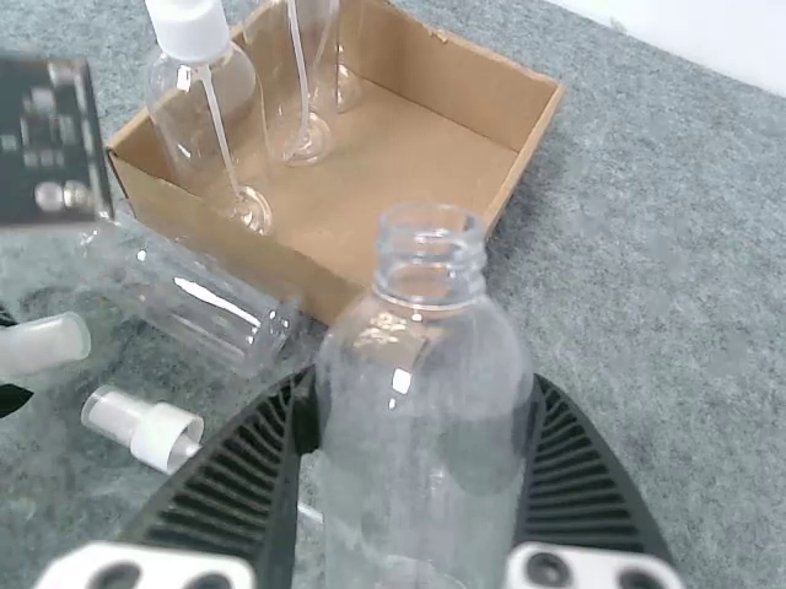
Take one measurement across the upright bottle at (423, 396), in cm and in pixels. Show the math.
Actual size ≈ 4.8 cm
Edges: (317, 396), (528, 396)
Apparent size = 528 − 317 = 211 px
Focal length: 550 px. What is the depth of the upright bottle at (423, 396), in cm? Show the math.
Distance = focal length × actual size / apparent size = 550 × 4.8 / 211 = 12.5 cm
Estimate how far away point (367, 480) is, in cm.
12.8
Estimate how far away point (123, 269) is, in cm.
25.9
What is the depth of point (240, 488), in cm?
9.4
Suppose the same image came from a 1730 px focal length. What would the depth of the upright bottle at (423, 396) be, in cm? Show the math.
Distance = focal length × actual size / apparent size = 1730 × 4.8 / 211 = 39.4 cm
